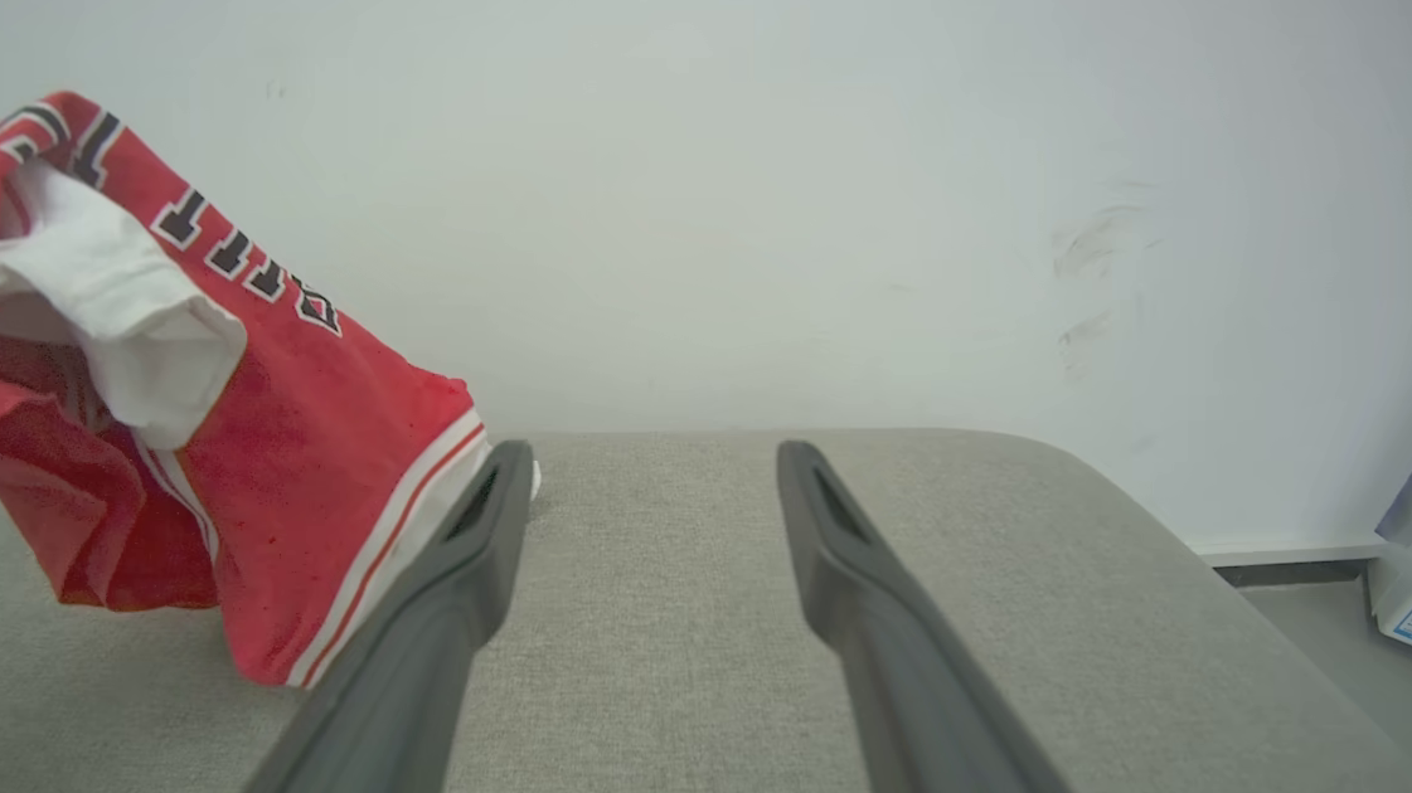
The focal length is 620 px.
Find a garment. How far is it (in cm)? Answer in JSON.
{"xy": [221, 451], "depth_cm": 21.3}
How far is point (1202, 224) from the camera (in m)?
0.57
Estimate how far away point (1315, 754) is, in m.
0.24
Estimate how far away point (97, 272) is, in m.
0.17
